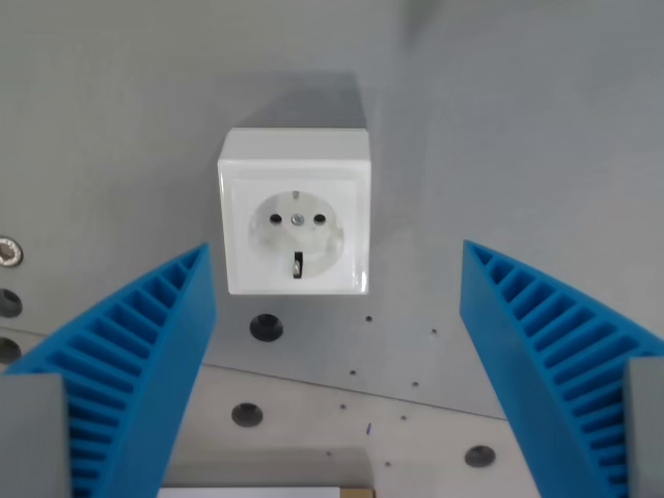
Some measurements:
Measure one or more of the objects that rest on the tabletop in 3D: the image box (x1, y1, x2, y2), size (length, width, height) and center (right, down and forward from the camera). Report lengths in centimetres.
1. white power socket: [218, 129, 371, 295], [6.1, 6.0, 4.8], [-1.5, -1.9, 27.7] cm

